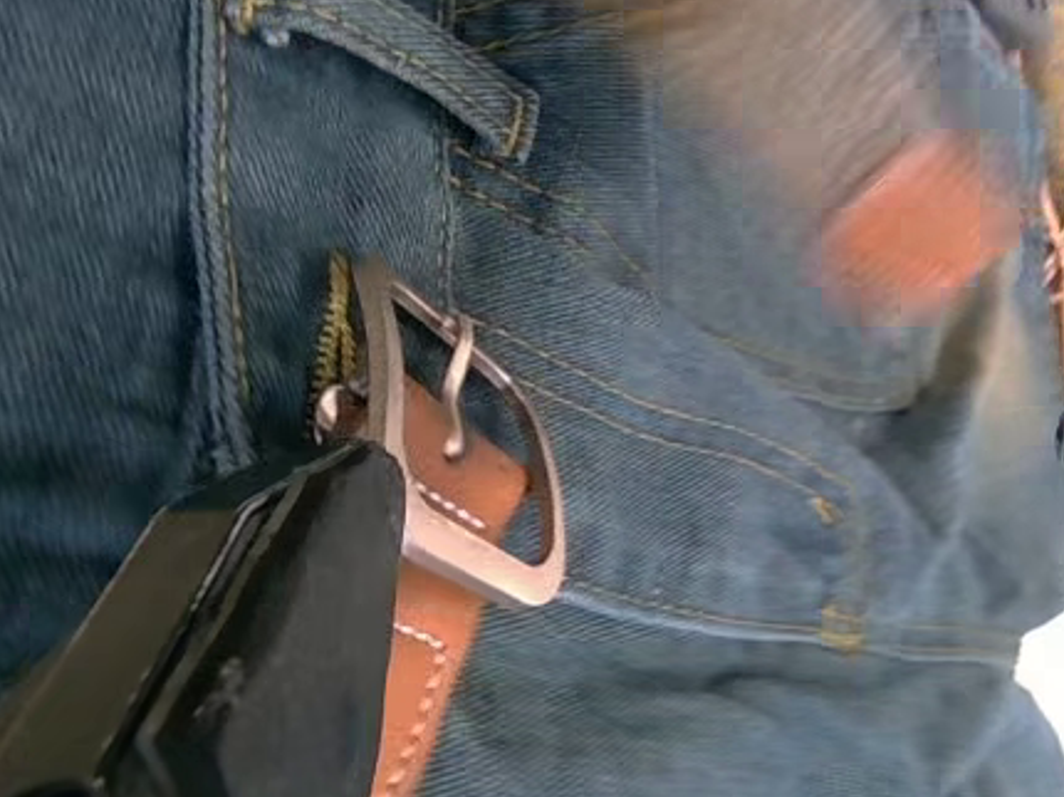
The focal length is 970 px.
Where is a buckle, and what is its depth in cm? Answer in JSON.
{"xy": [362, 407], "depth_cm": 10.7}
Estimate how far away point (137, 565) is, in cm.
6.7
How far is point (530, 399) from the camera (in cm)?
15.2
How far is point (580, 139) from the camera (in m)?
0.176
